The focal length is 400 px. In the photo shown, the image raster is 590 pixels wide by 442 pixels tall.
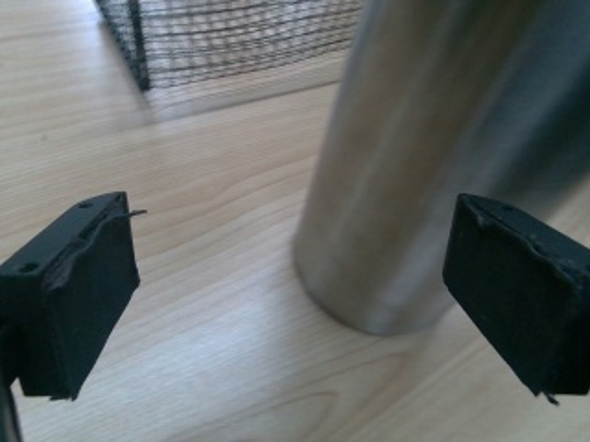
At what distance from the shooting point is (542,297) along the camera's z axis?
0.240ft

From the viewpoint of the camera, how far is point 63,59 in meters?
0.286

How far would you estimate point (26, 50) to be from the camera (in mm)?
286

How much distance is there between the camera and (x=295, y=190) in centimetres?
24.3

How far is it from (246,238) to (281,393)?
0.081 m

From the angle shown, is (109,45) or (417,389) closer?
(417,389)

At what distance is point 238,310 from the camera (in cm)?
19.1

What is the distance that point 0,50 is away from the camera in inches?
11.12

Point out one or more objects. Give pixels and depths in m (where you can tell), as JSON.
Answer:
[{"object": "wooden desk", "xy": [13, 118], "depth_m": 0.242}, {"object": "steel tumbler", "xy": [465, 139], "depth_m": 0.108}, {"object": "wire basket", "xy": [244, 35]}]

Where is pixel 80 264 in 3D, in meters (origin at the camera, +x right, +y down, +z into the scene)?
(-0.040, 0.008, 0.071)

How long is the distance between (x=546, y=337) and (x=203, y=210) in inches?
7.09

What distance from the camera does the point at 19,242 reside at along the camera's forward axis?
7.58 inches

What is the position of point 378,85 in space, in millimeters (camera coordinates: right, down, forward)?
(24, -38, 115)

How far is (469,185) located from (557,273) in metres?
0.052

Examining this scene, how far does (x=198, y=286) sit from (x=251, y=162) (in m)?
0.091

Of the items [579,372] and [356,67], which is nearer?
[579,372]

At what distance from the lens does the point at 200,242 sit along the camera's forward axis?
211 millimetres

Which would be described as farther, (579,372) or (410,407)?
(410,407)
